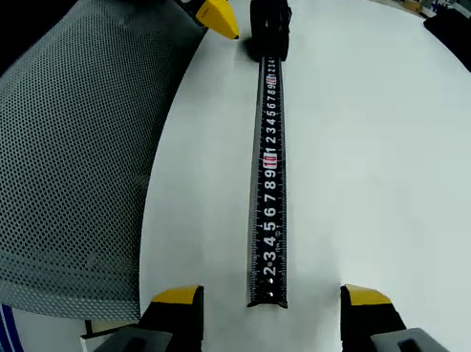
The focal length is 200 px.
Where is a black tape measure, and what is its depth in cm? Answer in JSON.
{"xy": [267, 239], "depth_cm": 13.3}
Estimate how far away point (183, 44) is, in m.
0.240
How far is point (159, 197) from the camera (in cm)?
16.5
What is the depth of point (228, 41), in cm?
24.6
